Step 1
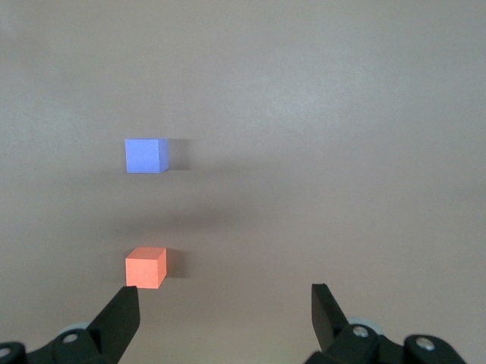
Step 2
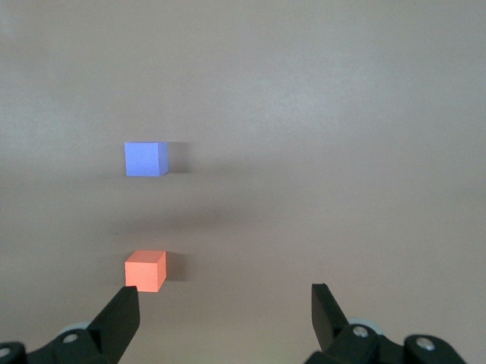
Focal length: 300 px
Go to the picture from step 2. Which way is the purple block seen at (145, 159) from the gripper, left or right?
Left, judging by the image.
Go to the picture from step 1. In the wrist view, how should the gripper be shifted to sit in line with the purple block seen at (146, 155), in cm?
You'd go 16.0 centimetres left and 6.8 centimetres up.
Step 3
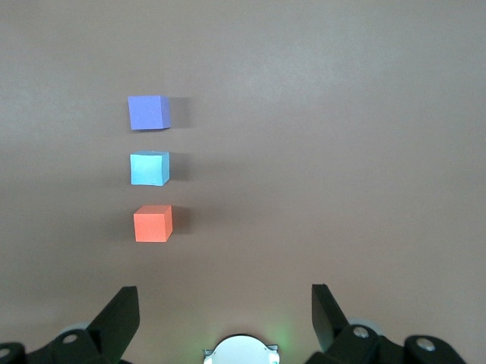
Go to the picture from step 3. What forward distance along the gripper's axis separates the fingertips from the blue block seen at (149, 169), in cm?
40.4 centimetres in the pointing direction.
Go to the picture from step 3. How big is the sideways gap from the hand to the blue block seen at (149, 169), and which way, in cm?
Should be 16.8 centimetres left.
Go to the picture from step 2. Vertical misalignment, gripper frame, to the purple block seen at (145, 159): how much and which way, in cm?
6.1 centimetres up.
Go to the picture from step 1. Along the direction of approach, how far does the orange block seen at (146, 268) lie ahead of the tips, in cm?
Roughly 38.3 centimetres ahead of the tips.
